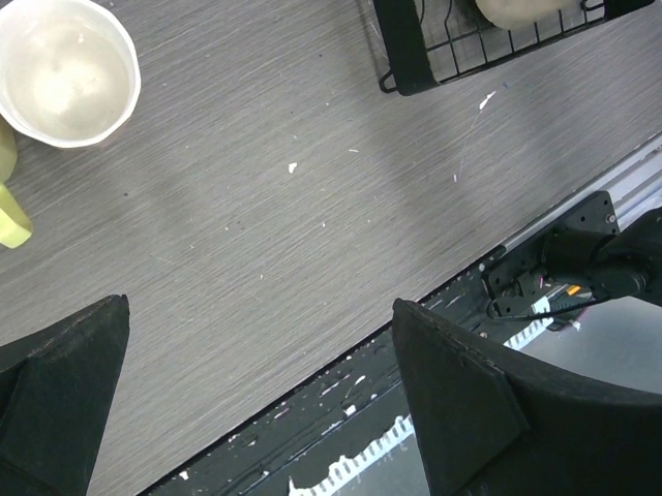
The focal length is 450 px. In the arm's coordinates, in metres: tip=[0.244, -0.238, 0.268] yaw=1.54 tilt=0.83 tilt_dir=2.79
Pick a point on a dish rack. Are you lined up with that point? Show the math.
Dish rack: at (445, 43)
Where the gripper would land if lowered straight down: (167, 245)
Offset right in the image ≈ 0.256 m
Offset up in the image ≈ 0.188 m
Image right, in the arm's axes = (cos(yaw), sin(yaw)) = (cos(1.54), sin(1.54)) = (0.031, 1.000)
Image up, in the arm's axes = (-sin(yaw), cos(yaw)) = (-1.000, 0.031)
Move = offset right · image right + offset up · image up = 0.256 · (0.031, 1.000) + 0.188 · (-1.000, 0.031) = (-0.180, 0.262) m
Target = tip + move = (0.244, -0.238) + (-0.180, 0.262) = (0.064, 0.024) m
Distance to move = √((-0.180)² + 0.262²) = 0.318 m
Lined up (within 0.02 m)? 0.318 ≥ 0.02, so no
